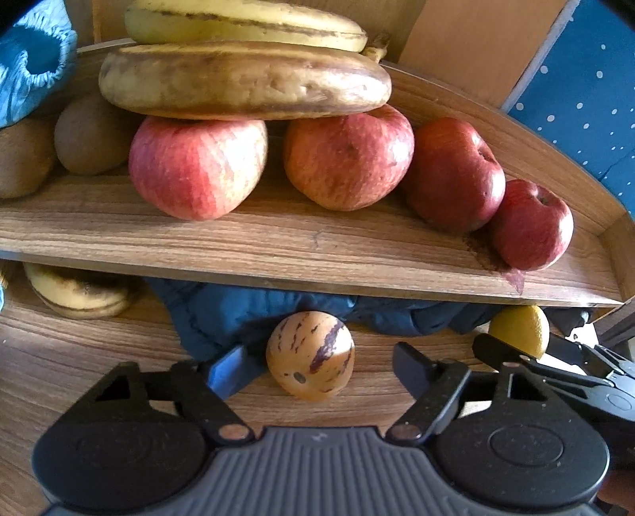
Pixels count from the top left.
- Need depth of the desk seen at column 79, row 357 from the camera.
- 14.1 cm
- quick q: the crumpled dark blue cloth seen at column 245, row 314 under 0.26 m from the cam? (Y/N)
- Y
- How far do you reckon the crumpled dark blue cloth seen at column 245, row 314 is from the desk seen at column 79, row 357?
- 12.6 cm
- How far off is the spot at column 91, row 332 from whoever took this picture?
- 15.1 cm
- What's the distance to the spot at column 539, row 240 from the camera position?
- 14.5 cm
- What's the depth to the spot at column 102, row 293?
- 14.7 cm
